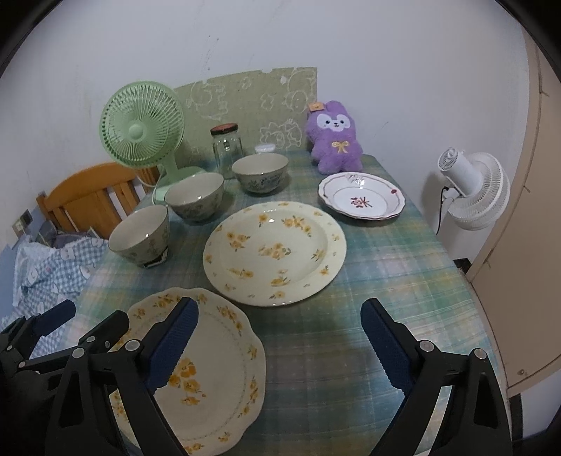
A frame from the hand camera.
Q1. Can I get the width of the plate located at (x=275, y=252)? A rough figure will do. Answer in a sentence.
A1. My estimate is 20cm.

Q2. What is the Euclidean distance between the purple plush toy located at (x=337, y=151) and the plate located at (x=275, y=252)? A rough figure will do. Tell me briefly.
A2. About 32cm, straight-line.

